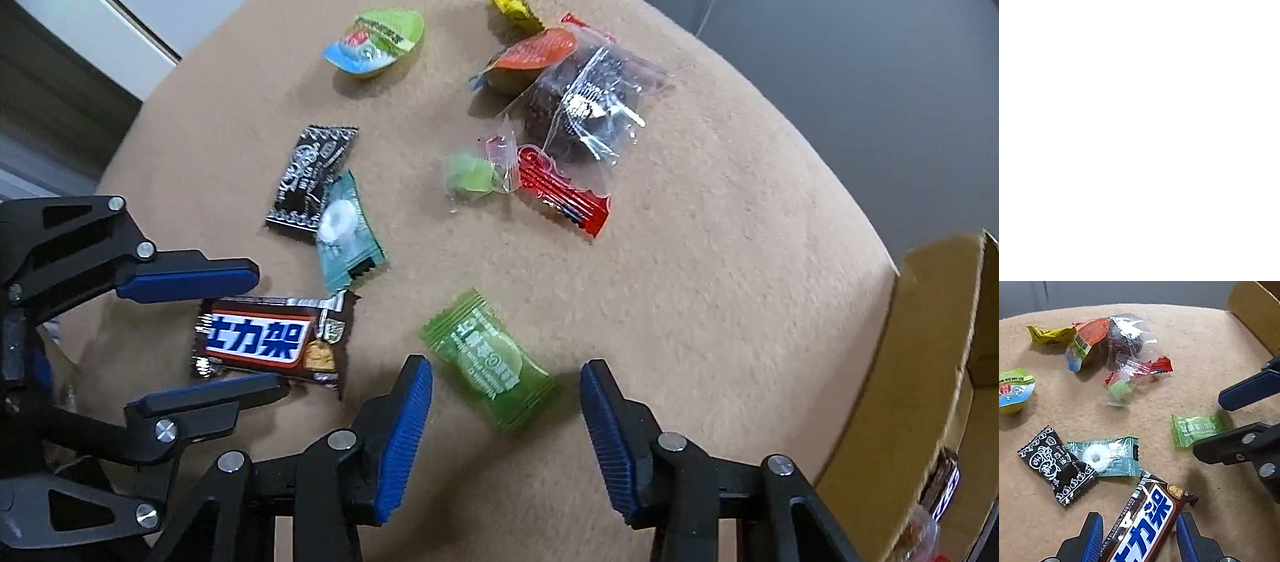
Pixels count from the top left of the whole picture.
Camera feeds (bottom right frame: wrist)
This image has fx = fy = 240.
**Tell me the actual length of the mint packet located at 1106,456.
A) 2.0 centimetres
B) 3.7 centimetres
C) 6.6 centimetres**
B

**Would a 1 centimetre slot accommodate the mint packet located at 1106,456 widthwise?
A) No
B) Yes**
A

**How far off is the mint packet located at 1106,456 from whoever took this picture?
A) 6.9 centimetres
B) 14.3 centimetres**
B

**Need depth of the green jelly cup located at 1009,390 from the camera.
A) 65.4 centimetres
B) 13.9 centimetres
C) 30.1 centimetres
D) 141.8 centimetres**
B

